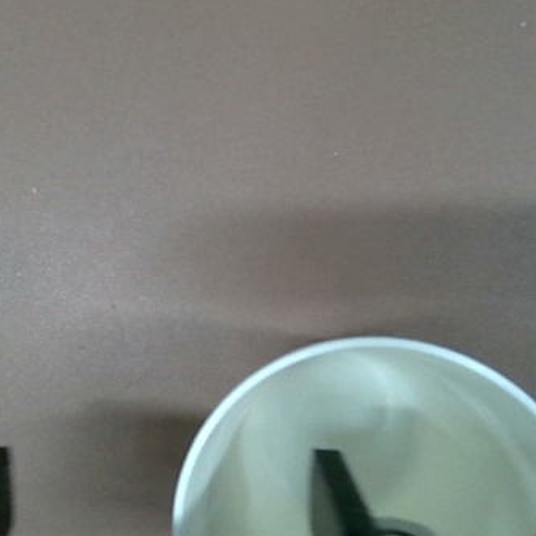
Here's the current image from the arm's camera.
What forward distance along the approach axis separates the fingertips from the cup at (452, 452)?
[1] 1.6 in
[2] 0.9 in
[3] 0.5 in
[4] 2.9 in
3
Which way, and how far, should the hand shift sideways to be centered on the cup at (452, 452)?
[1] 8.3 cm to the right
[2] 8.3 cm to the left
1
